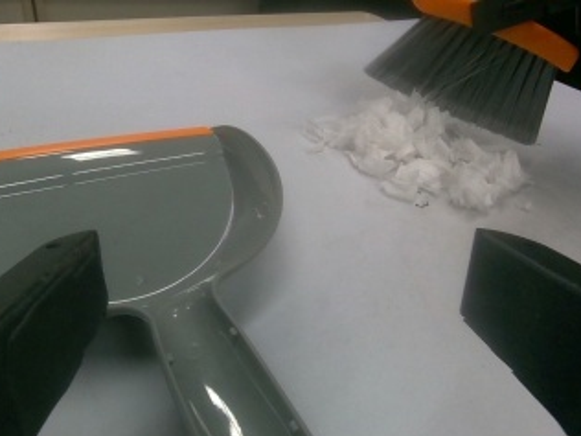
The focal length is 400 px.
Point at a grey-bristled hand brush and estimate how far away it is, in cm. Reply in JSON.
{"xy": [484, 74], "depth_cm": 28.5}
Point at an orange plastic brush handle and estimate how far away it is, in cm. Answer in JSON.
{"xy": [530, 35], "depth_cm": 26.9}
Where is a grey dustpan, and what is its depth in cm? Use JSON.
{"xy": [175, 192], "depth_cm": 22.9}
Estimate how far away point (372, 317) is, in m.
0.192
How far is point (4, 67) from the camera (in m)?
0.302
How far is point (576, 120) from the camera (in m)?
0.436
